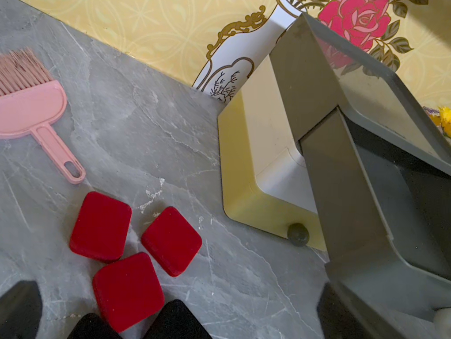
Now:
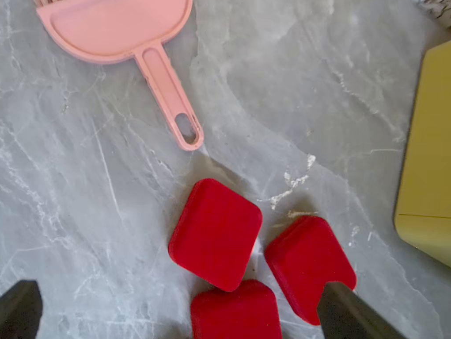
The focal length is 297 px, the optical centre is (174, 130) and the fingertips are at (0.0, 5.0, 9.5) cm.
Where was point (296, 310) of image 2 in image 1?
[169, 271]
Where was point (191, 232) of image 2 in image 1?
[83, 224]
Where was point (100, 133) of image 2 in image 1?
[10, 180]
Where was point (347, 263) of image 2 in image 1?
[198, 235]
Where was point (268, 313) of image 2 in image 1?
[146, 268]
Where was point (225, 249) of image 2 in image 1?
[108, 232]
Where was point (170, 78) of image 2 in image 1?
[57, 142]
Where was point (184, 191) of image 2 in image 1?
[76, 208]
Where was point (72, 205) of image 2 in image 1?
out of view
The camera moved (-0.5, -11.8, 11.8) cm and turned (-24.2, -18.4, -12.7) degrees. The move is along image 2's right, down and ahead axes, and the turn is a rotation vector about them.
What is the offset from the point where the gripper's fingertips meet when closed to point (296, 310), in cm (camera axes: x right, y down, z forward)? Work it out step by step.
Match in image 1: (169, 271)
Lens distortion: small
Corrected for the turn = (169, 271) rotated by (24.2, 18.4, 12.7) degrees = (247, 145)
Parallax in y = 145 − 310 = -165 px
Pixels from centre = 145 − 130 = 15 px
Depth = (focal length × move down − pixels from centre × move ahead) ÷ parallax = (297 × (-11.8) − 15 × 11.8) ÷ (-165) = (-3504.6 − 177) ÷ (-165) = -3681.6 ÷ (-165) = 22.3 cm
Right of the camera ≈ 9.2 cm
Down from the camera ≈ 12.7 cm
From the fingertips = (right, down, depth) − fingertips = (9.2, 12.7, 22.3) − (0.0, 5.0, 9.5) = (9.2, 7.7, 12.8) cm
Between the fingers? no
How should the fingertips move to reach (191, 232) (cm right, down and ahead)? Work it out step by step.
Match in image 1: (83, 224)
Lens distortion: small
Corrected for the turn = (83, 224) rotated by (24.2, 18.4, 12.7) degrees = (180, 84)
Parallax in y = 84 − 232 = -148 px
Pixels from centre = 84 − 130 = -46 px
Depth = (focal length × move down − pixels from centre × move ahead) ÷ parallax = (297 × (-11.8) − (-46) × 11.8) ÷ (-148) = (-3504.6 − (-542.8)) ÷ (-148) = -2961.8 ÷ (-148) = 20.0 cm
Right of the camera ≈ 1.1 cm
Down from the camera ≈ 6.4 cm
From the fingertips = (right, down, depth) − fingertips = (1.1, 6.4, 20.0) − (0.0, 5.0, 9.5) = (1.1, 1.4, 10.5) cm
Between the fingers? no
